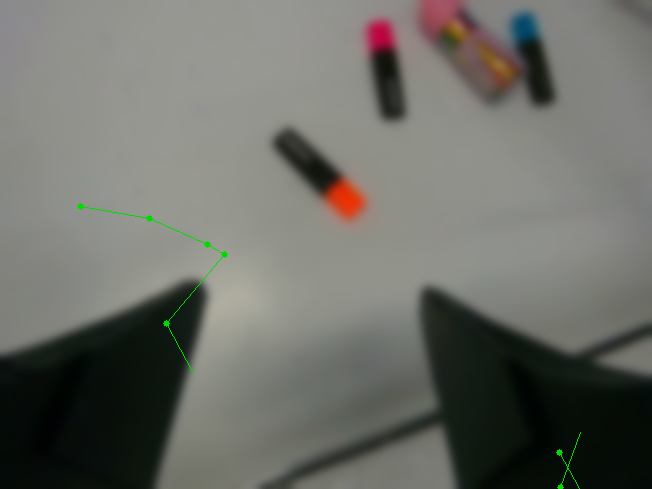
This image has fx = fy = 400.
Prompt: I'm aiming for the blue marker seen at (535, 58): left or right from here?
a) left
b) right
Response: b)

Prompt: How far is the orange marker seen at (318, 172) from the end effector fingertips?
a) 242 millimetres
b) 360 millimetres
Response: a)

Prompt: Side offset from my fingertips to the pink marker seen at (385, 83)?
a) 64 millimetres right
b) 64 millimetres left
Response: a)

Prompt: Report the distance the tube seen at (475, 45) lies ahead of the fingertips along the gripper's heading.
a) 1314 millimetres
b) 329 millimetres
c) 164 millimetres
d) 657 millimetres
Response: b)

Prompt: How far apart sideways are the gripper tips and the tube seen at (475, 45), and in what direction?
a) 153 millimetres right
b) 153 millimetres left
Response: a)

